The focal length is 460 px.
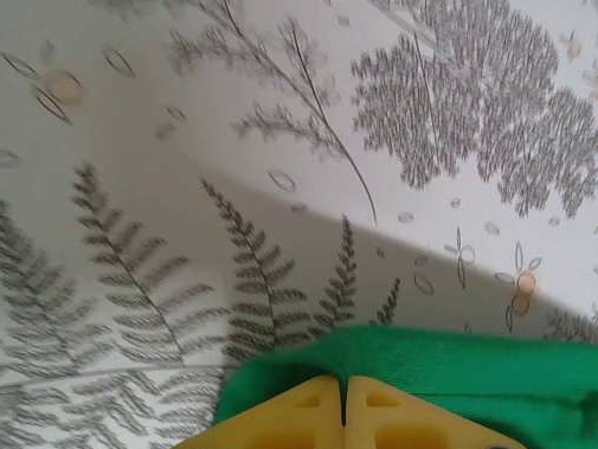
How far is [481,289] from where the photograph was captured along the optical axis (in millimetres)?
162

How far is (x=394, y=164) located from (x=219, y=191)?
5.8 cm

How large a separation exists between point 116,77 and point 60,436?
3.51 inches

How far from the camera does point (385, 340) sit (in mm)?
139

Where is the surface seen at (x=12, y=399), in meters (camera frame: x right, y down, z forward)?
(-0.067, 0.041, 0.112)

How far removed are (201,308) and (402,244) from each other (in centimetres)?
6.6

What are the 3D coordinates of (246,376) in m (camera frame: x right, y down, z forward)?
(-0.014, 0.042, 0.129)

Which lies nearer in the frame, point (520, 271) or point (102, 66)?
point (102, 66)

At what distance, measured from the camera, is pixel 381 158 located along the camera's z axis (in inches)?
5.79

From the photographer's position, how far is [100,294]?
118 millimetres

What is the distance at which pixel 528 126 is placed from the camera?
0.559 ft

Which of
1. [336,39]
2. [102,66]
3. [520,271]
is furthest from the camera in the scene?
[520,271]

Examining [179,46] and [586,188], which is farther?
[586,188]

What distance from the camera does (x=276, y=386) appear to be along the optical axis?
0.422 feet

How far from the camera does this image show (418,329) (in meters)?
0.148

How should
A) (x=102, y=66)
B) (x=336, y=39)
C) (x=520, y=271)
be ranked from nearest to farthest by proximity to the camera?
(x=102, y=66)
(x=336, y=39)
(x=520, y=271)

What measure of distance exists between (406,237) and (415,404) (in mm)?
81

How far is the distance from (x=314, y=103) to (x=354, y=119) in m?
0.014

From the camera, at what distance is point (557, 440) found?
0.563ft

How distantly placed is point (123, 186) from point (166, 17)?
46 millimetres

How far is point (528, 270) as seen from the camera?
17.1cm

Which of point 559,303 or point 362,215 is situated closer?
point 362,215

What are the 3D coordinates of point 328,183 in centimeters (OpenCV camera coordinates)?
(0.9, -1.3, 14.0)
